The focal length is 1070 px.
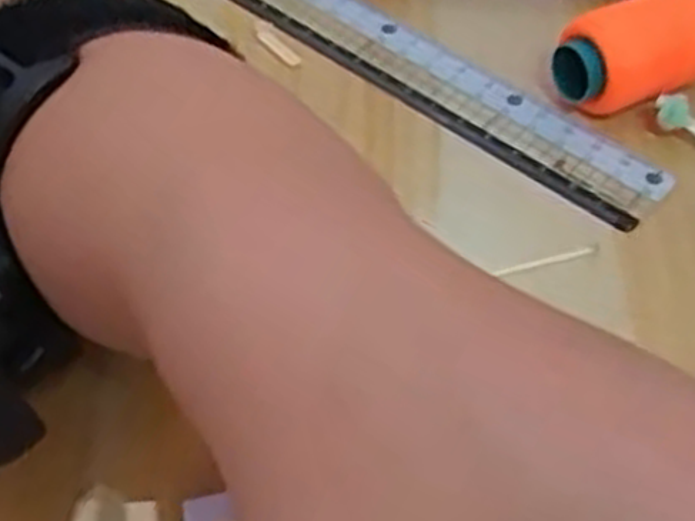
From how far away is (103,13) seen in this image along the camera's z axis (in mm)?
213

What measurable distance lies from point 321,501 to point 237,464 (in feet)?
0.052

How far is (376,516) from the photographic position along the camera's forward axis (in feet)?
0.457

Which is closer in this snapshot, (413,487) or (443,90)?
(413,487)

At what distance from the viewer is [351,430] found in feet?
0.480

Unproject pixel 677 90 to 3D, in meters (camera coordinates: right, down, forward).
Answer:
(0.100, -0.051, 0.321)

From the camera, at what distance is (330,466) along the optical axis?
145 millimetres

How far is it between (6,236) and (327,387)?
8.8 cm

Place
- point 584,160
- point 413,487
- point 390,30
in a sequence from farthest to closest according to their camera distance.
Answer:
point 390,30, point 584,160, point 413,487

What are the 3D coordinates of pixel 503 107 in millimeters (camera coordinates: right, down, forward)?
(47, -47, 326)

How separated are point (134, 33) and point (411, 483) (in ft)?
0.366

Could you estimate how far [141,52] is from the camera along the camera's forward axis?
0.206m

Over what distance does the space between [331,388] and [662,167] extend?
19.7 cm

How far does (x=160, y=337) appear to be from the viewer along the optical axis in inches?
6.71

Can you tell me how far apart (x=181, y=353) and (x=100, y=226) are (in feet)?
0.102

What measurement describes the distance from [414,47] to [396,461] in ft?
0.740

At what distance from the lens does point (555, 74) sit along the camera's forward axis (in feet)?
1.059

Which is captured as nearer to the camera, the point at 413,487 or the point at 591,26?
the point at 413,487

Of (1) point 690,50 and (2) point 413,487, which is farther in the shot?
(1) point 690,50

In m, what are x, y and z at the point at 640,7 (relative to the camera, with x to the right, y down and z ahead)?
(0.089, -0.077, 0.326)

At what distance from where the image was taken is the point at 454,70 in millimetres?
337

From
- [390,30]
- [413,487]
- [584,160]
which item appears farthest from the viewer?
[390,30]

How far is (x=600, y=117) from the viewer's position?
0.325 m
